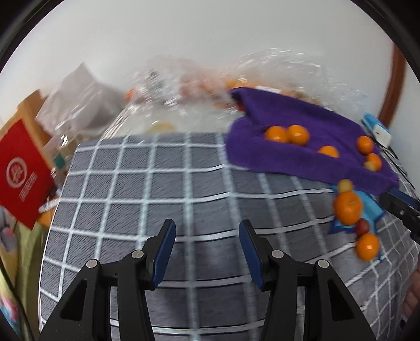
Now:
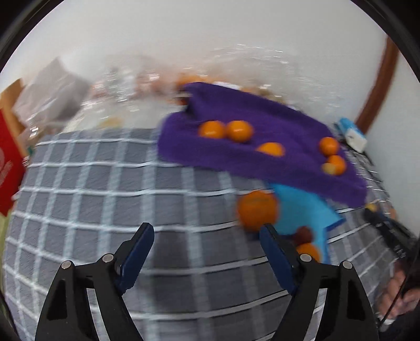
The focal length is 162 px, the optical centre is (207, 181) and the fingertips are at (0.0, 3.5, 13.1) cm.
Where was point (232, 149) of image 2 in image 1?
[304, 153]
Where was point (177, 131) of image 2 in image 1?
[252, 136]
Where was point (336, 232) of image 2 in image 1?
[381, 223]
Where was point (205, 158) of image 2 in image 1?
[278, 163]
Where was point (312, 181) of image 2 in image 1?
[362, 178]
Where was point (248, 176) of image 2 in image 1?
[311, 178]
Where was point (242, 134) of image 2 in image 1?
[301, 138]
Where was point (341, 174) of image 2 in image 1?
[379, 170]
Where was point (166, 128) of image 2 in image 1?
[241, 134]
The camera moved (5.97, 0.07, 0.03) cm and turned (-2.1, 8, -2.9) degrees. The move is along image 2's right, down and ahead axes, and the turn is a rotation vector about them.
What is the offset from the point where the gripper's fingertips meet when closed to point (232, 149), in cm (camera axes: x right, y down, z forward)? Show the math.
Match in image 1: (304, 153)
Lens distortion: too large to triangulate
Estimated depth ≈ 16.9 cm
Right of the camera = (x − centre x) × depth ÷ focal length = (232 − 207) × 16.9 ÷ 162 = 2.6 cm
Down from the camera = (y − centre y) × depth ÷ focal length = (149 − 181) × 16.9 ÷ 162 = -3.3 cm
From the fingertips = (right, down, depth) − fingertips = (2.6, -3.3, 16.9) − (0.0, 3.5, 13.1) = (2.6, -6.8, 3.8) cm
Would the fingertips close on that exact spot? no
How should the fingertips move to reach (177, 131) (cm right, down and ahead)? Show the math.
Match in image 1: (252, 136)
Lens distortion: small
Corrected for the turn = (252, 136) rotated by (2.1, -8, 2.9) degrees = (231, 133)
Parallax in x = 231 − 177 = 54 px
Pixels from centre = 231 − 207 = 24 px
Depth = (focal length × move right − pixels from centre × move ahead) ÷ parallax = (162 × 5.97 − 24 × 0.03) ÷ 54 = (967.14 − 0.72) ÷ 54 = 966.42 ÷ 54 = 17.9 cm
Right of the camera ≈ -3.4 cm
Down from the camera ≈ -5.8 cm
From the fingertips = (right, down, depth) − fingertips = (-3.4, -5.8, 17.9) − (0.0, 3.5, 13.1) = (-3.4, -9.3, 4.8) cm
Would the fingertips close on that exact spot? no
